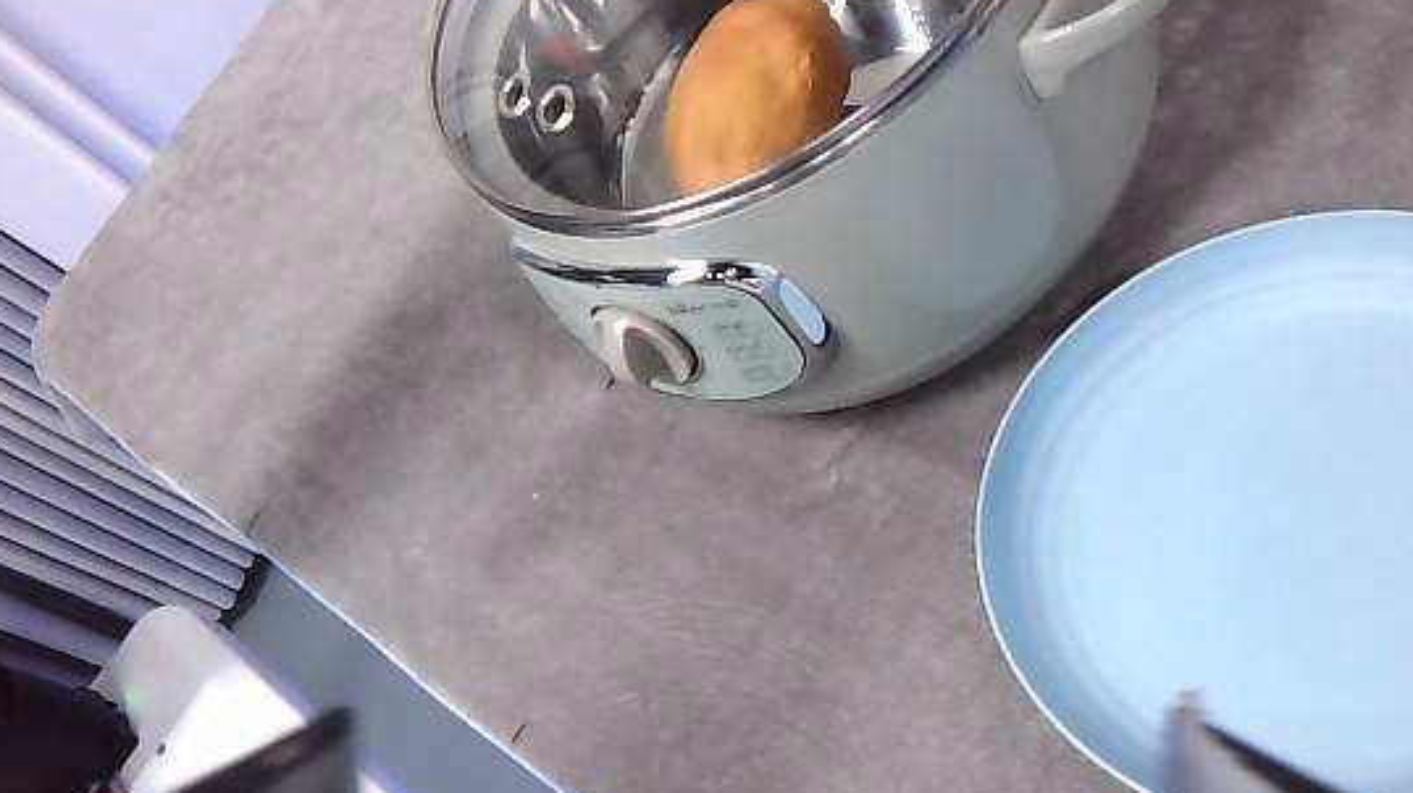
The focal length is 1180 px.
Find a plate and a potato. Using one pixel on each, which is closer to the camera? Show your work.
Plate: pixel (1282, 487), depth ≈ 37.4 cm
Potato: pixel (762, 74), depth ≈ 41.8 cm
Comparison: 37.4 < 41.8
Answer: plate
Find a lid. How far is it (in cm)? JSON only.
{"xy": [571, 22], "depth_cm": 47.5}
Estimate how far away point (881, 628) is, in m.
0.421
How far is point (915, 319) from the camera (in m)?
0.397
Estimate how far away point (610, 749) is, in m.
0.451
